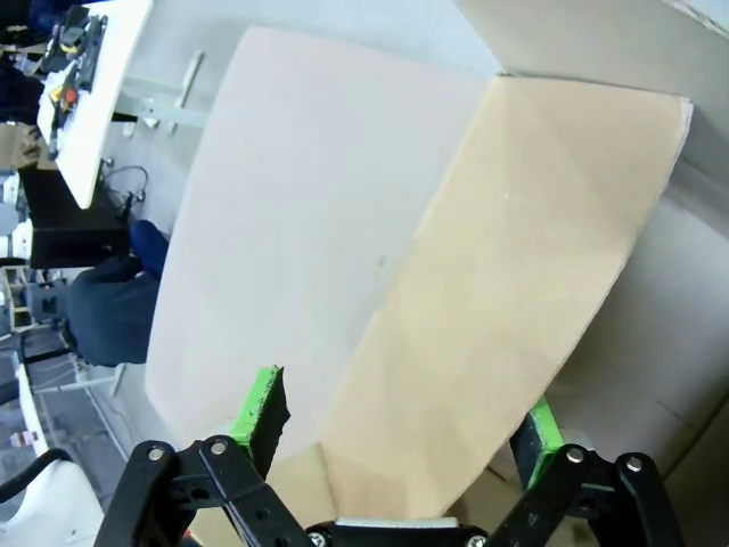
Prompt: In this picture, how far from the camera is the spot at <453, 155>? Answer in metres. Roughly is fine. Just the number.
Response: 0.31

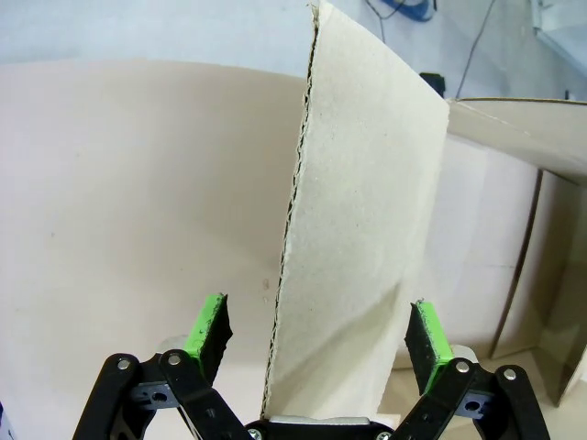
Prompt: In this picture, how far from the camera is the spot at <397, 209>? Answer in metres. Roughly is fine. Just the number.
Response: 0.13

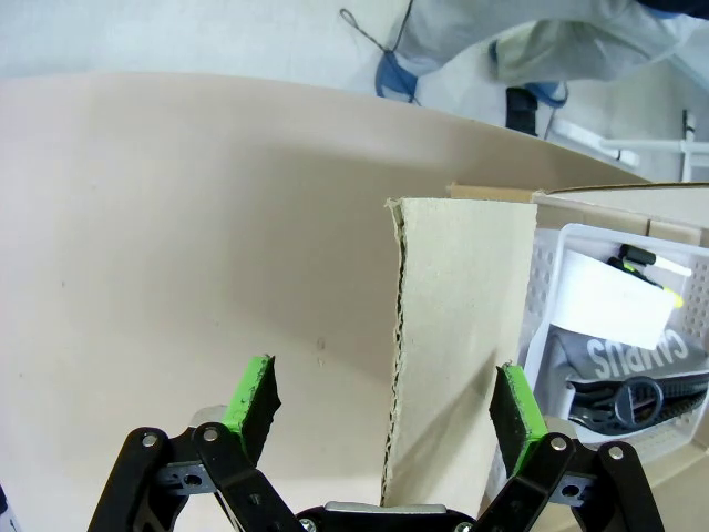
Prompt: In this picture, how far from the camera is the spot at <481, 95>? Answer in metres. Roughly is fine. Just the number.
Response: 1.12

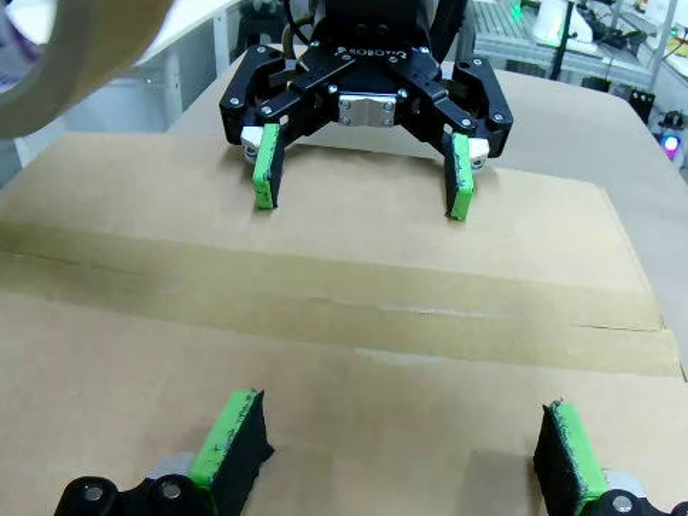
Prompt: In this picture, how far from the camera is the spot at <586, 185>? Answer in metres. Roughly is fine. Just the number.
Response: 0.27

